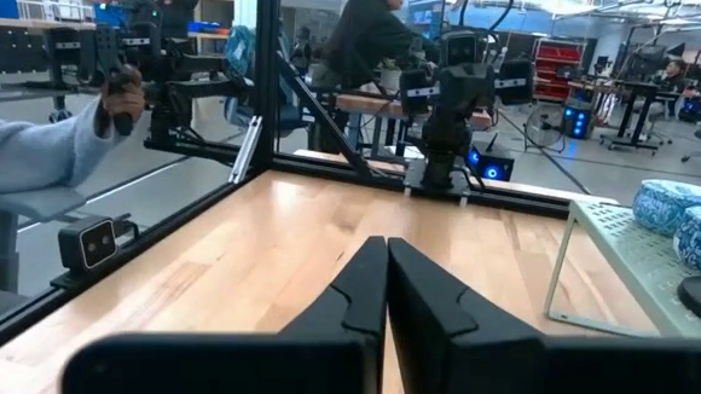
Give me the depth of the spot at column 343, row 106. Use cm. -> 201.9 cm.
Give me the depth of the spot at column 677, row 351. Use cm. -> 3.5 cm.
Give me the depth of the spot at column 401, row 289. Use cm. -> 8.3 cm.
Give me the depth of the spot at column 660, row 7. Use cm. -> 435.0 cm.
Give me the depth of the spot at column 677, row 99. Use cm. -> 462.3 cm.
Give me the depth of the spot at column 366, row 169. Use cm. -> 78.7 cm.
